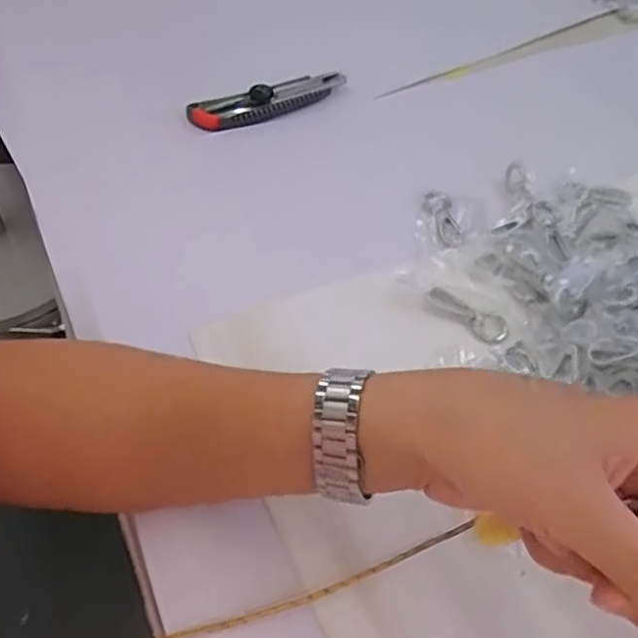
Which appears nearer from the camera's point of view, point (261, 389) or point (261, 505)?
point (261, 389)

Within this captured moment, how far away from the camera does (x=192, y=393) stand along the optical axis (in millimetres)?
322

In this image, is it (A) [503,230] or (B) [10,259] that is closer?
(A) [503,230]

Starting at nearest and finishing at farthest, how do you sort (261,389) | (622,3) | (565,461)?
(565,461) → (261,389) → (622,3)

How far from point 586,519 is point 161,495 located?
0.641ft

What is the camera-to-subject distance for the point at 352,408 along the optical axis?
0.297 meters

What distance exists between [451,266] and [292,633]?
10.44 inches

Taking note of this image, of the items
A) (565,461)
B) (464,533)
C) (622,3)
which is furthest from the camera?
(622,3)

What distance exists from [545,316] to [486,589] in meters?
0.188

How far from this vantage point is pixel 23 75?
26.65 inches

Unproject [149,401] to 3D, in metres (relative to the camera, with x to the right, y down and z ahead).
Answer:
(-0.082, 0.040, 0.323)

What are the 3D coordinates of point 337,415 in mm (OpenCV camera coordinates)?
(8, 42, 297)

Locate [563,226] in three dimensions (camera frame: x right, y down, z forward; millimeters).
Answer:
(186, -71, 514)

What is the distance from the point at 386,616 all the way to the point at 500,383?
134mm

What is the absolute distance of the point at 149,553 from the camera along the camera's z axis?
0.367 metres

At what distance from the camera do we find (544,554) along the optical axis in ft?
1.022

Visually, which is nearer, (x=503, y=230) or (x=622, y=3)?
(x=503, y=230)

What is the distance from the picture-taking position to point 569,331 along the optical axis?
443 millimetres

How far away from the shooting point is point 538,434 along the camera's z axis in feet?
0.917

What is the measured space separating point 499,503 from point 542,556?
0.178 ft

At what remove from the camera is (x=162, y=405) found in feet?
1.056

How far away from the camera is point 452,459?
28.5cm

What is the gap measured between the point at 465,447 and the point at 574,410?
4.6 centimetres
